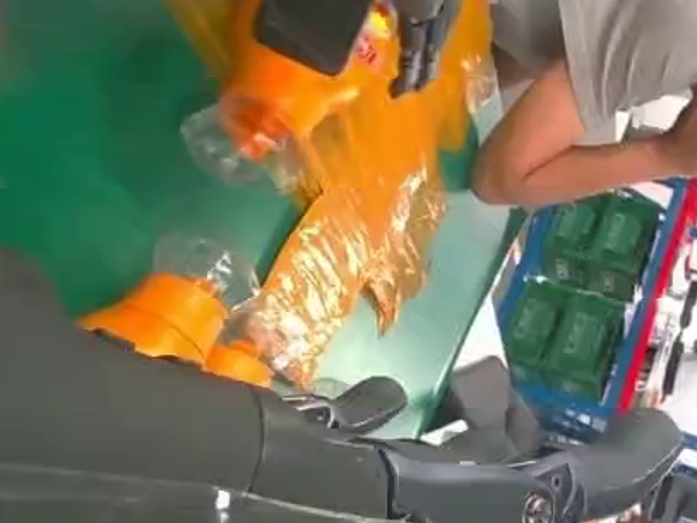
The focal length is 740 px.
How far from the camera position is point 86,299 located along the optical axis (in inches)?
16.34

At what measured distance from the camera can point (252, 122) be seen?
421 mm

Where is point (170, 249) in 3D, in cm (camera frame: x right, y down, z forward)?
(-9.9, -0.7, 45.5)

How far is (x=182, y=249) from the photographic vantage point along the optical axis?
0.460 meters

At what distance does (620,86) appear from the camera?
0.756 metres

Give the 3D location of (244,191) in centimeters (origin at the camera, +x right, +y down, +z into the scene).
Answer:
(-6.5, -4.6, 50.1)

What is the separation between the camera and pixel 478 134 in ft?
2.763

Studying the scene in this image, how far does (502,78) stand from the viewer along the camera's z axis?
2.887 feet

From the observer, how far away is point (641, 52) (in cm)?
72.8

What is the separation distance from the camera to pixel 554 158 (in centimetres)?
80.6

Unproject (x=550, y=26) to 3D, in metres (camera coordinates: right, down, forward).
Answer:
(0.225, -0.263, 0.798)

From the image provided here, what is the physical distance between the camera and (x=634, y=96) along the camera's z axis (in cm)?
76.4
